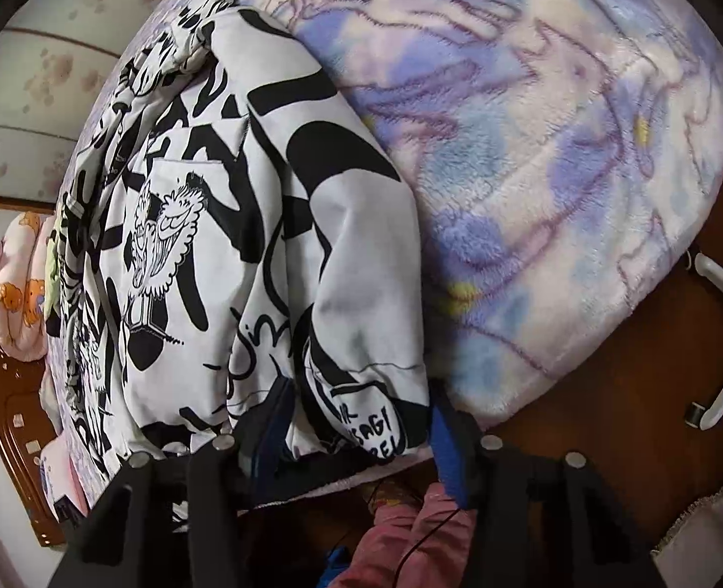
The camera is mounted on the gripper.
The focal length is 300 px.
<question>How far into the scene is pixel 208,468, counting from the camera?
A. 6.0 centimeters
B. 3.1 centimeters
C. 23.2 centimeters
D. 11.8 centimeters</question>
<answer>A.</answer>
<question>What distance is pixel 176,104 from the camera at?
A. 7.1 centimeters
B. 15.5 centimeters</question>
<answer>B.</answer>
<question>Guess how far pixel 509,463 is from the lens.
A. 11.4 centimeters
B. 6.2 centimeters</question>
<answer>B.</answer>
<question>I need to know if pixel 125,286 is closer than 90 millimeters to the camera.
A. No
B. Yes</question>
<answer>A.</answer>
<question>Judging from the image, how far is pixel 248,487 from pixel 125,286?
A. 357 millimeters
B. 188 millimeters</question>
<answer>B.</answer>
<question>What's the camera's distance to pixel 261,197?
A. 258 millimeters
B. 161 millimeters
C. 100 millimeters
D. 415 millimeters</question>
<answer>C.</answer>
